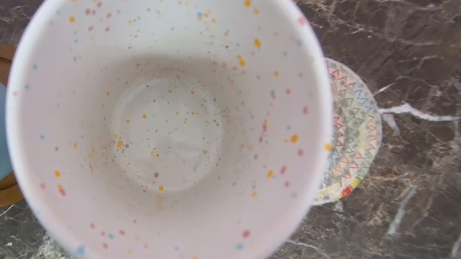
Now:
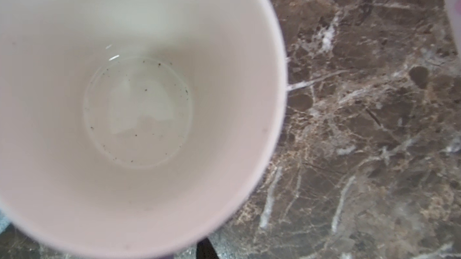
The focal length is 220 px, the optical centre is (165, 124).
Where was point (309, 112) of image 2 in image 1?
[450, 144]
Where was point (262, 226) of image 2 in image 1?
[389, 232]
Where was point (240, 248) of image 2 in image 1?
[367, 246]
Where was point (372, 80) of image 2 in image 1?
out of view
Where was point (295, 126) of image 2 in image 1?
[435, 153]
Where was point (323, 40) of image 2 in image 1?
out of view
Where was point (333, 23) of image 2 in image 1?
out of view
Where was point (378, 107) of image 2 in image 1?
out of view
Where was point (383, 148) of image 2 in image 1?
out of view
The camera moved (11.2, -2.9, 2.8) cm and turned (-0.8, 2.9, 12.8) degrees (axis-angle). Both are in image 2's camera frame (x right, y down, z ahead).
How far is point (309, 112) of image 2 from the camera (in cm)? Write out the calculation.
Match in image 1: (450, 144)
Lens distortion: small
Corrected for the turn = (450, 144) rotated by (0.8, -2.9, -12.8) degrees = (419, 81)
Disparity in x = 419 − 309 = 110 px
Pixels from centre = 419 − 165 = 254 px
Depth = (focal length × move right − pixels from centre × move ahead) / disparity = (220 × 11.2 − 254 × 2.8) / 110 = (2464 − 711.2) / 110 = 1752.8 / 110 = 15.9 cm
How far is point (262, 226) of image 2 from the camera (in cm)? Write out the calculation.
Match in image 1: (389, 232)
Lens distortion: small, but non-square pixels can throw off triangulation
Depth ≈ 15.3 cm
